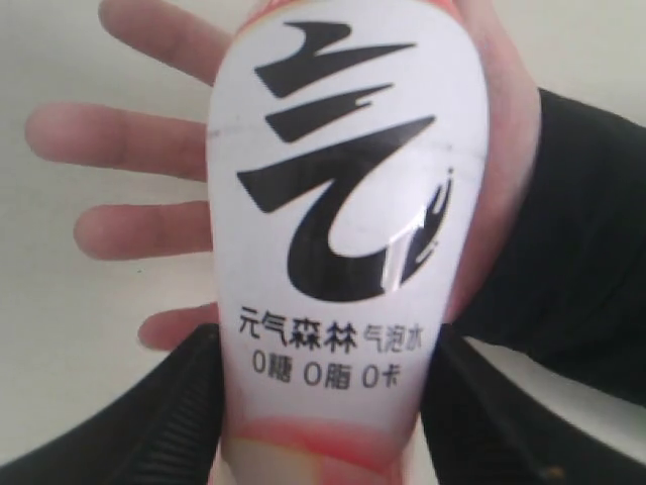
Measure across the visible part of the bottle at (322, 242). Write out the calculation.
True size ≈ 4.8 cm
Endpoints: (214, 242), (463, 242)
Size in pixels = 463 - 214 = 249 px
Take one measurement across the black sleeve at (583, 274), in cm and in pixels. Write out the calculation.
True size ≈ 9.6 cm
Endpoints: (548, 368), (638, 127)
Size in pixels = √((638 - 548)² + (368 - 127)²) = 257 px
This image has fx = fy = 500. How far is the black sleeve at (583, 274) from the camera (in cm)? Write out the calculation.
Distance = focal length · true size / size in pixels = 500 · 9.6 / 257 = 18.7 cm
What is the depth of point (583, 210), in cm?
16.3
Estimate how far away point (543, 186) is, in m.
0.16
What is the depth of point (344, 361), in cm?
9.0
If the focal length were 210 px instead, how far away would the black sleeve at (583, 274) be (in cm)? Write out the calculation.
Distance = focal length · true size / size in pixels = 210 · 9.6 / 257 = 7.8 cm
